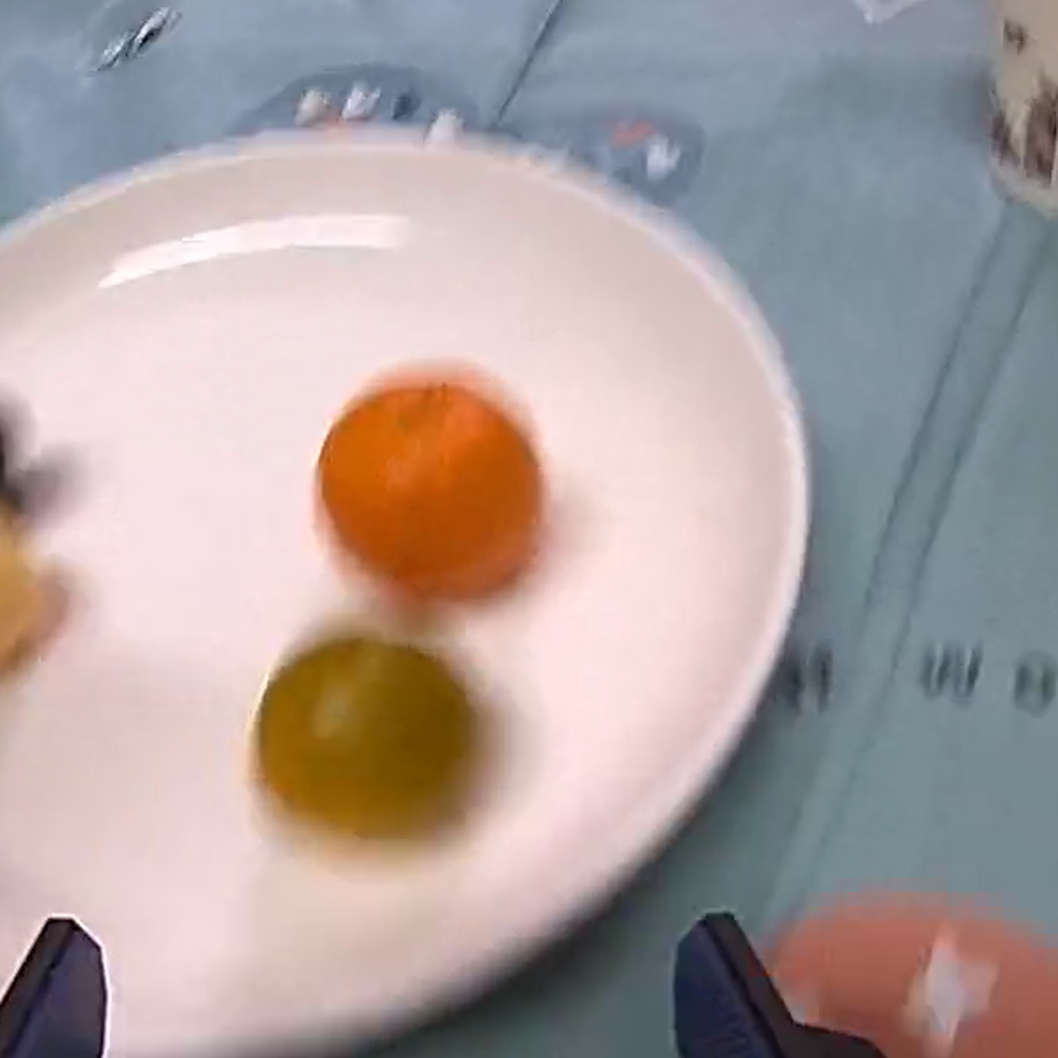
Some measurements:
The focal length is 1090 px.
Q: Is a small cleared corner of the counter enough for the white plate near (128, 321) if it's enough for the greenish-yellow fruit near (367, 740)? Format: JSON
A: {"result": "no"}
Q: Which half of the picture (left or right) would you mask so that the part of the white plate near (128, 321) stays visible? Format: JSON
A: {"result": "right"}
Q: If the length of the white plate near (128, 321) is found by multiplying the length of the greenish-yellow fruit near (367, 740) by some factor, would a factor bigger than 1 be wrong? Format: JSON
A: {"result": "no"}
